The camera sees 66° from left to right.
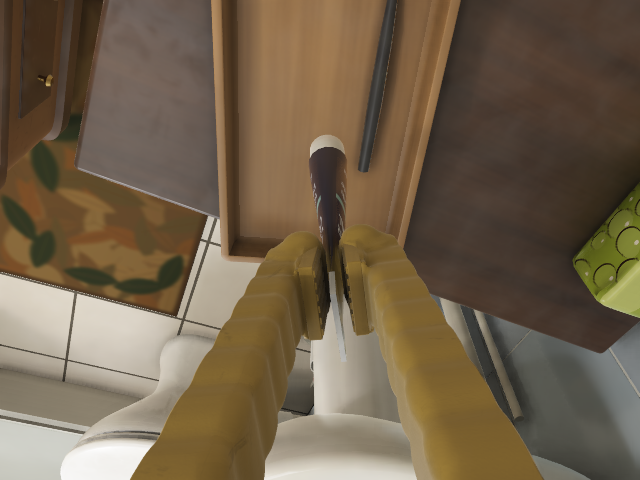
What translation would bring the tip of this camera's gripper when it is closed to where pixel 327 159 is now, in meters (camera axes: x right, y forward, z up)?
(-0.002, 0.071, 0.065)

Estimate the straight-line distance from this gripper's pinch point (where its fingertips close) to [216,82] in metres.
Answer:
0.207

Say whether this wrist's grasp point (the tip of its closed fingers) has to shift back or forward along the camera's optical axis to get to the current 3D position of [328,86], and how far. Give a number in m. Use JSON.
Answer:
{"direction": "forward", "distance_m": 0.160}

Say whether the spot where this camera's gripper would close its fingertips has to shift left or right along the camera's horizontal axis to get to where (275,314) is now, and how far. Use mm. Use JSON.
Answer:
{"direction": "left", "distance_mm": 22}

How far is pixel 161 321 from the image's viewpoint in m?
1.460

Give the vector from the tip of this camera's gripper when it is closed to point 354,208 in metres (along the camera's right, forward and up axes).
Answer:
(0.025, 0.227, 0.045)

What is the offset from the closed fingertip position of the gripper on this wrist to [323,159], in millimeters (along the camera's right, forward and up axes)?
(-5, 73, 65)

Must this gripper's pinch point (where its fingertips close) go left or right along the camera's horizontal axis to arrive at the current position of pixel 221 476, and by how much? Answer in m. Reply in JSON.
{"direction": "left", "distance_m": 0.026}

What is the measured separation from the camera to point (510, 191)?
1.505 feet

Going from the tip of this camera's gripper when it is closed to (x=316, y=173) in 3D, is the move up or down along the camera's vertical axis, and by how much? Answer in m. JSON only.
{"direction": "up", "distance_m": 0.055}

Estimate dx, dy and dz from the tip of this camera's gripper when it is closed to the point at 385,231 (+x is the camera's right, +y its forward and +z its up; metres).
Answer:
(0.056, 0.243, 0.024)

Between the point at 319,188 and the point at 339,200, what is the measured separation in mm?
16

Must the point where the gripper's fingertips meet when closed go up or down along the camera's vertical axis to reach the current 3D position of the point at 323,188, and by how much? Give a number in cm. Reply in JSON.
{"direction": "up", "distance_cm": 4.4}

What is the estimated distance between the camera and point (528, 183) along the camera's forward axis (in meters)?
0.454

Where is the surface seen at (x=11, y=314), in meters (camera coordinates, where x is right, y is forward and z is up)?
(-0.899, 1.436, -0.217)

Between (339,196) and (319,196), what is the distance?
0.011 metres

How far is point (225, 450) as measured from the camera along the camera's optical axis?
102mm

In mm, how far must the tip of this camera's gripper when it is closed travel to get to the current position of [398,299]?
75

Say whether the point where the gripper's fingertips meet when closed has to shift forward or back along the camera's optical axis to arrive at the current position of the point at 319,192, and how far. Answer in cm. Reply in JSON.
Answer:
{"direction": "forward", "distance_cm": 4.1}

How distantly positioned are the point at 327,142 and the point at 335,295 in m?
0.159
